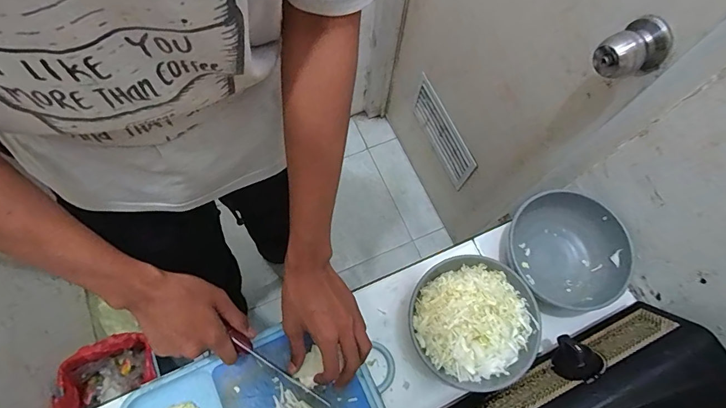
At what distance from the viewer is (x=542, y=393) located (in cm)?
45.7

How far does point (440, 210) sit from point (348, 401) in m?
1.03

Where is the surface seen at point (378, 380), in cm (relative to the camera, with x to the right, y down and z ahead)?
(2.0, 23.6, 53.4)

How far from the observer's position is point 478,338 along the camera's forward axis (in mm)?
510

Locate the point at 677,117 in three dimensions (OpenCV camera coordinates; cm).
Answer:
(33.0, -9.0, 43.3)

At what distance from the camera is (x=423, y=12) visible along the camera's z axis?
1.06 metres

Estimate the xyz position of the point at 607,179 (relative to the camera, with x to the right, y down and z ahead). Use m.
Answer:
(0.331, -0.032, 0.556)

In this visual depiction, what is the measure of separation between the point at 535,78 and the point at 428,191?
0.76m

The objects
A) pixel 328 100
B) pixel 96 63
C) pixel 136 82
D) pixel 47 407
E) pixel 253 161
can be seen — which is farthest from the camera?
pixel 47 407

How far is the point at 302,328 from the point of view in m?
0.46

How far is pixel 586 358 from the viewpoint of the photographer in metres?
0.46

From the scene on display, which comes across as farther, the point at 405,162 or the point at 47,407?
the point at 405,162

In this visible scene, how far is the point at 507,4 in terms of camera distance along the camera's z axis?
31.25 inches

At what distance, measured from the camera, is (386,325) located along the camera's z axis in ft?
1.86

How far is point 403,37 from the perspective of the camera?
47.08 inches

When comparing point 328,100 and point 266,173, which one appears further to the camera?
point 266,173

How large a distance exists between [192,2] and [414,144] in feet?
4.07

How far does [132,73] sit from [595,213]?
1.874 feet

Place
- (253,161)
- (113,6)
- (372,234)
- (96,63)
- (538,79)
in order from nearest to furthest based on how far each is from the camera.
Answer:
(113,6), (96,63), (253,161), (538,79), (372,234)

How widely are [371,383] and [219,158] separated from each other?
0.34m

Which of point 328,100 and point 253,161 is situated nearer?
point 328,100

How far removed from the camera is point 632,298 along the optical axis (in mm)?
585

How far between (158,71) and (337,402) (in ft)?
1.36
